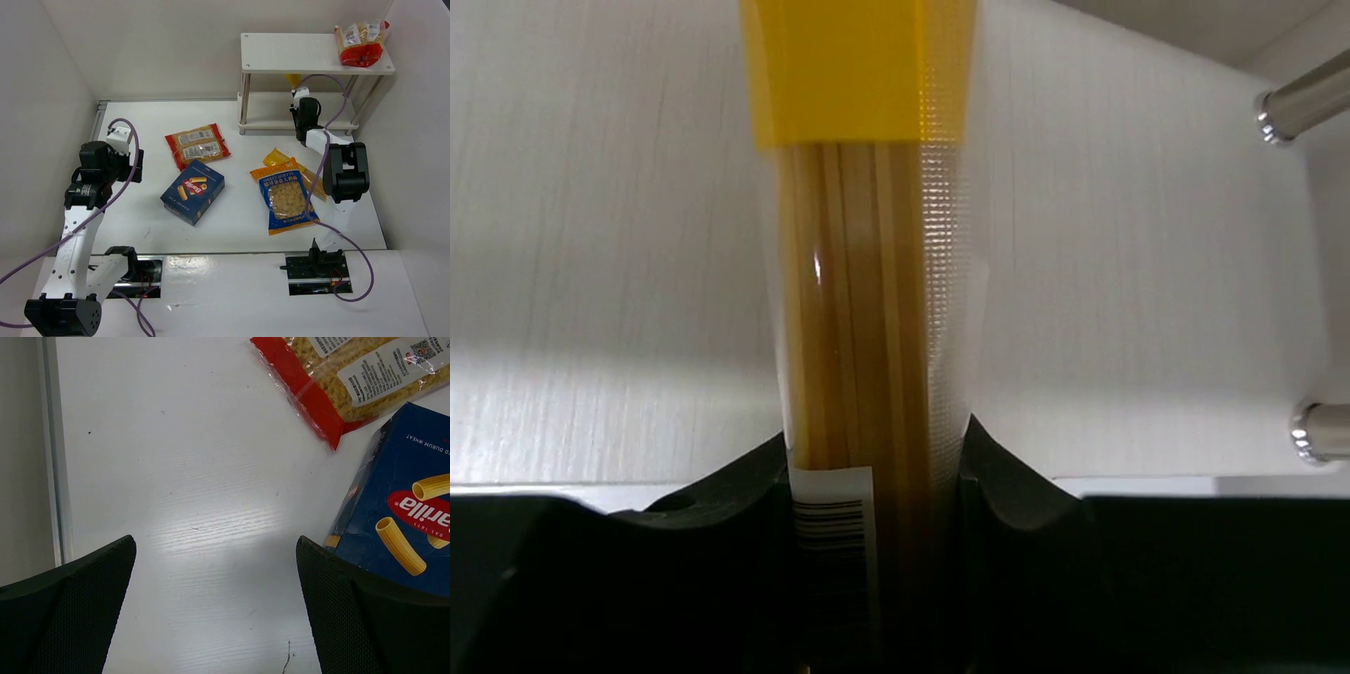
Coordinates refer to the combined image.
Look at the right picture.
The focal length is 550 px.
How far is point (817, 392) from where the picture was taken? Tell me briefly.

From the viewpoint of this photo, point (817, 392) is 78 mm away.

Depth reading at the shelf legs near (1305, 102)? Tell me briefly.

The estimated depth of the shelf legs near (1305, 102) from the camera is 267 mm.

how far between point (921, 178) and the shelf legs near (1305, 102)
Tell me briefly.

From point (921, 178) to the shelf legs near (1305, 102) it is 285 mm.

How far does the camera sit from point (568, 139)? Tell me briefly.

From the lens, point (568, 139) is about 154 mm away.

please estimate depth for point (1053, 207)
Tell me briefly.

Relative to the camera, point (1053, 207) sits at a depth of 215 mm.

Identify whichever of point (469, 388) and point (921, 178) lies farther from the camera. Tell me briefly.

Of point (469, 388) and point (921, 178), the one sitting further away is point (469, 388).

Not the pixel distance, the real one: how far is point (747, 138) from point (568, 139)? Tell me briefly.

The distance from point (747, 138) to point (568, 139) is 50 mm.

So how far is point (761, 39) from point (469, 388)? Tell me briefly.

A straight line from point (761, 39) to point (469, 388) would be 121 mm long.

